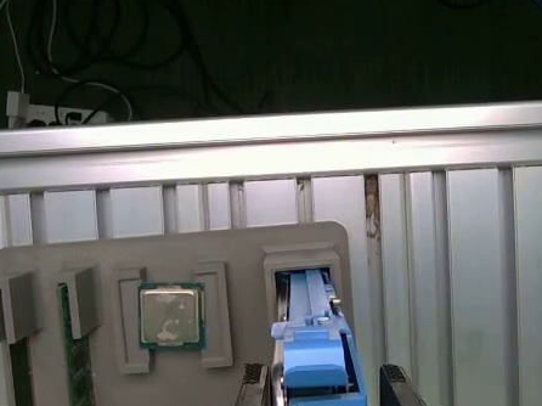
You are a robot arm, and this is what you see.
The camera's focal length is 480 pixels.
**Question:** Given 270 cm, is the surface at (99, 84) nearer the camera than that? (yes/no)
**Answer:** yes

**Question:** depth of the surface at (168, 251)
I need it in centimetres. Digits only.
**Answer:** 28

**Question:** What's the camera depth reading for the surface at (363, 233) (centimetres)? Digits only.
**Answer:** 29

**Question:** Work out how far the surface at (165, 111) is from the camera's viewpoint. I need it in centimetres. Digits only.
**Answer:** 113

